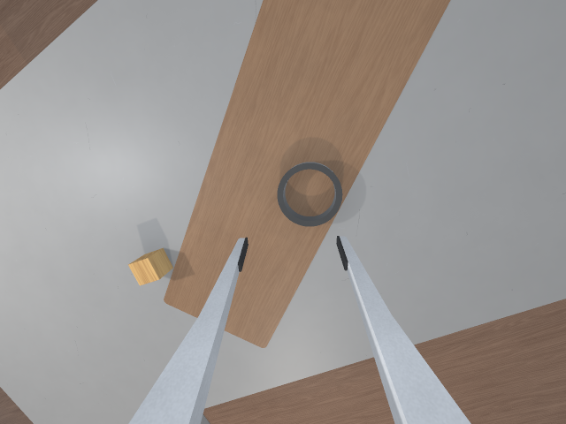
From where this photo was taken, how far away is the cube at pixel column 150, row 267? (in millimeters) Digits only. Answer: 393
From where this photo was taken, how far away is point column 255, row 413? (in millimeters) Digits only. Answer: 1340
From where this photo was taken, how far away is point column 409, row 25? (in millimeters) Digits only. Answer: 299
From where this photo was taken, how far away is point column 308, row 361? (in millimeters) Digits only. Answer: 452
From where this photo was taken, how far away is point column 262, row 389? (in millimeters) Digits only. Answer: 484
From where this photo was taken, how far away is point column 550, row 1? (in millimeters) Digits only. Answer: 277
